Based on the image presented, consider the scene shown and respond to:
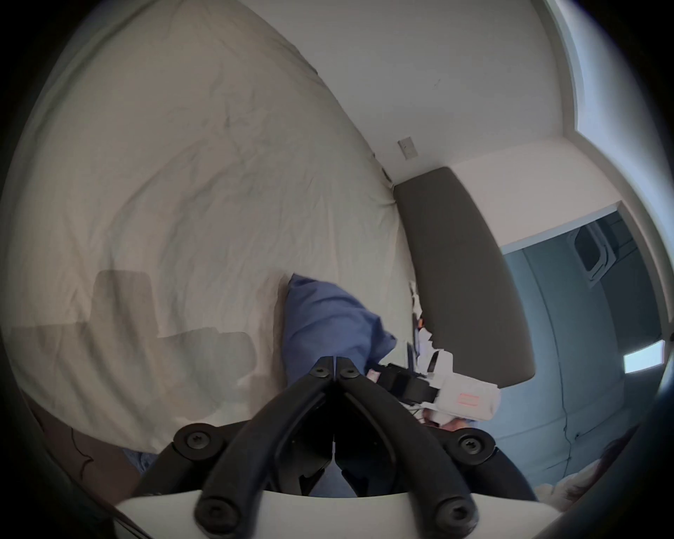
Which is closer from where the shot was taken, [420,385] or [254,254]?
[254,254]

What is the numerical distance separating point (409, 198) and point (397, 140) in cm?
43.0

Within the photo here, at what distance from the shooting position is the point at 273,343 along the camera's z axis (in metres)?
0.19

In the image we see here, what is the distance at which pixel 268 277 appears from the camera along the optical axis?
0.21 meters

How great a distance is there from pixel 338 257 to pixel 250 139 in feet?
0.80

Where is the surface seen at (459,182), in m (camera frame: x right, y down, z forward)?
(0.836, -0.604, 1.117)

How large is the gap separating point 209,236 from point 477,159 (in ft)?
5.94

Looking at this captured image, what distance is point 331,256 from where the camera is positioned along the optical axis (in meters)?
0.34

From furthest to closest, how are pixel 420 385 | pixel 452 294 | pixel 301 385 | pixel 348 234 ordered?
pixel 452 294
pixel 348 234
pixel 420 385
pixel 301 385

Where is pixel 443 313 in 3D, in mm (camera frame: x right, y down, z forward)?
(506, 204, 858)

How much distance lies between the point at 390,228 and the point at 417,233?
16.21 inches

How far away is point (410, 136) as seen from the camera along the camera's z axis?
3.757 feet

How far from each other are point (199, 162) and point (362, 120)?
131.2 cm

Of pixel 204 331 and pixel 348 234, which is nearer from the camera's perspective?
pixel 204 331

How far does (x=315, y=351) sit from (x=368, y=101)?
140.7 centimetres

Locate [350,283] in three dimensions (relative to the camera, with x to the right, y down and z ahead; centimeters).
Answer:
(2.4, 2.4, 36.6)

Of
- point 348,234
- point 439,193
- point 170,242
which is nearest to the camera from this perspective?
point 170,242

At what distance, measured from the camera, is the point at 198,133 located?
6.28 inches

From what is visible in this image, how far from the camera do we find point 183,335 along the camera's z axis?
11.9cm

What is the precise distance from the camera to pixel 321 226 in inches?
13.20

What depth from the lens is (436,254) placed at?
1012 millimetres

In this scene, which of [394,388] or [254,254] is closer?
[254,254]

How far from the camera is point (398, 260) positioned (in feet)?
2.53
